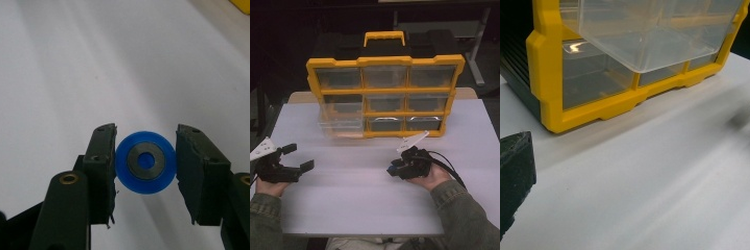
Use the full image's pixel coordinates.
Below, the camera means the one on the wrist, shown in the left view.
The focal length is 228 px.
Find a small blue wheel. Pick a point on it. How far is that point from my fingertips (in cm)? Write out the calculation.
Where the fingertips would meet: at (140, 138), depth ≈ 11.2 cm
Small blue wheel: at (145, 161), depth ≈ 8.7 cm
Ahead = object depth − fingertip depth = 8.7 − 11.2 = -2.5 cm
Right of the fingertips ≈ 0.0 cm
Down from the fingertips ≈ 0.7 cm
Total distance = √(ahead² + right² + down²) = √((-2.5)² + 0.0² + 0.7²) = 2.6 cm
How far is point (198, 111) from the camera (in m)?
0.158
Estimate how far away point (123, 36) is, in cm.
20.0
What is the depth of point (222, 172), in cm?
6.9
